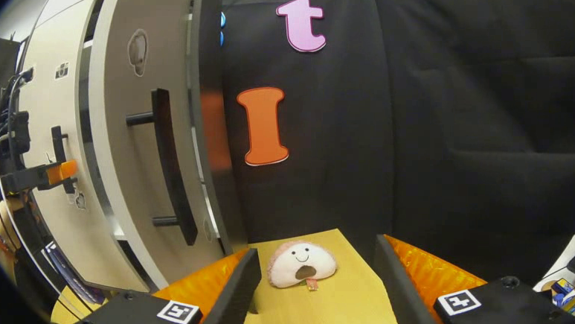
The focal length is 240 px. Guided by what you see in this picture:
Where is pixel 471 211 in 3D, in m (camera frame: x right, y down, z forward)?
(0.518, 0.172, 0.522)

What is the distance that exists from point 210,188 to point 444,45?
0.70 m

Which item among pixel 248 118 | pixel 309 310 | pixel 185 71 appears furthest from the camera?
pixel 248 118

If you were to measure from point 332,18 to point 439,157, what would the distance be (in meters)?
0.55

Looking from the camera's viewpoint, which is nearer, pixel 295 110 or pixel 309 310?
pixel 309 310

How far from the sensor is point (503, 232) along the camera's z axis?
0.43 m

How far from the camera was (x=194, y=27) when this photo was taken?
214 mm

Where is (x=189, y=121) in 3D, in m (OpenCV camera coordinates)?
(-0.107, -0.048, 0.239)

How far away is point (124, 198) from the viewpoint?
92 mm

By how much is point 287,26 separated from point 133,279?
2.253ft

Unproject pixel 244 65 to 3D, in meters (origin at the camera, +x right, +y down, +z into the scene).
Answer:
(-0.109, -0.259, 0.526)

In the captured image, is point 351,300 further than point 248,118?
No

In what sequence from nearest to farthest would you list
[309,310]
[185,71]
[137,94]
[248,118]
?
[137,94]
[185,71]
[309,310]
[248,118]

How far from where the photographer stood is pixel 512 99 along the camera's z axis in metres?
0.36

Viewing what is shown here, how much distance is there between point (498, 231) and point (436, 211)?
0.22 meters

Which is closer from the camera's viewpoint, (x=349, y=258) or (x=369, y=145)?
(x=349, y=258)

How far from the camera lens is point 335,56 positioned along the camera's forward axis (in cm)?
57.8

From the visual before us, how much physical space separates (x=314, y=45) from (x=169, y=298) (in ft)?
2.10

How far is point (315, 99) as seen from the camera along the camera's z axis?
1.924 feet

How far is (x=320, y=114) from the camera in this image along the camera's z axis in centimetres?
59.7

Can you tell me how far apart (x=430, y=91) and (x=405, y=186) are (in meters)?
0.35

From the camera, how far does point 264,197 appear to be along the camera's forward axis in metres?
0.60

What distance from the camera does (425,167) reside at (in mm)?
634
